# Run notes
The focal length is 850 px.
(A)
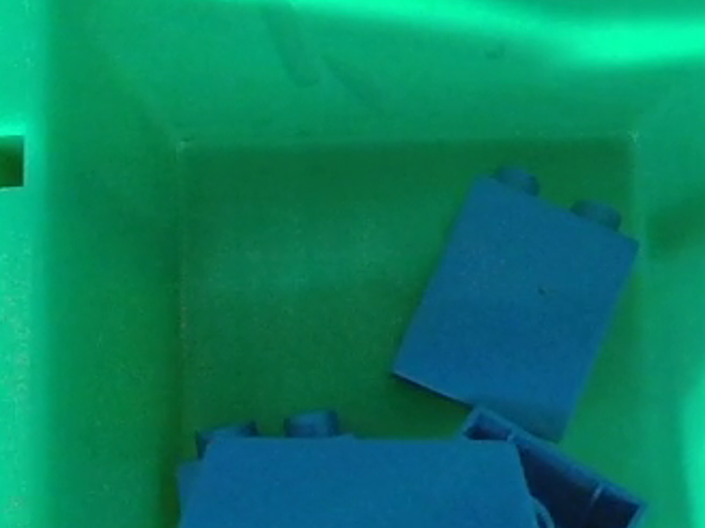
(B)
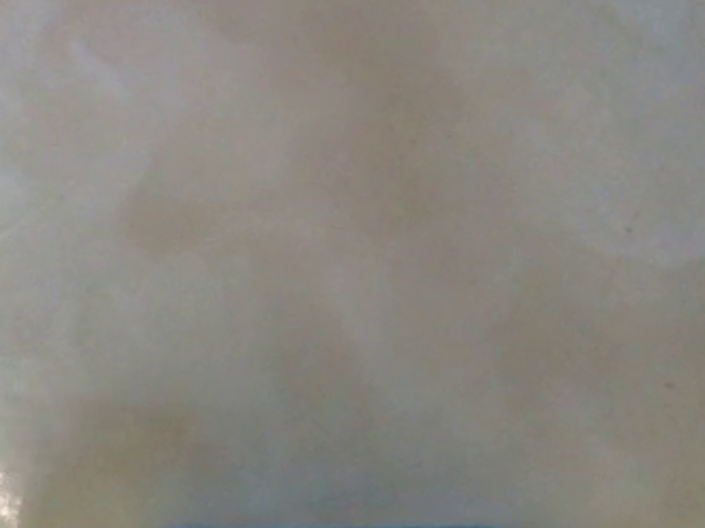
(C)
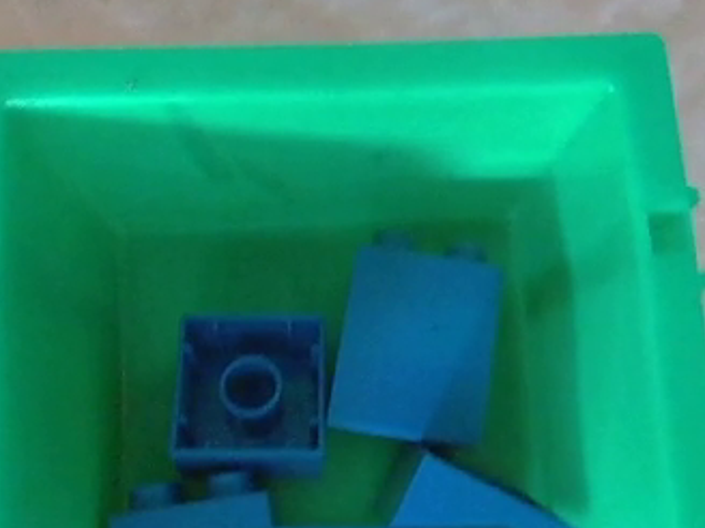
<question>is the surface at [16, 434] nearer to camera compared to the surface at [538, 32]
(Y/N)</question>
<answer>Y.</answer>
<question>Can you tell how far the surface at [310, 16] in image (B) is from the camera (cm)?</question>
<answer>9.1</answer>
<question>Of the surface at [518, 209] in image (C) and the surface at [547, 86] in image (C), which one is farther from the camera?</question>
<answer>surface at [518, 209] in image (C)</answer>
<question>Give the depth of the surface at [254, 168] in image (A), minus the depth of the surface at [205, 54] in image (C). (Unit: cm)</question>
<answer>4.3</answer>
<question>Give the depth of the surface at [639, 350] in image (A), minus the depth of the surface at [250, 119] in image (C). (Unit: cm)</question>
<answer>3.1</answer>
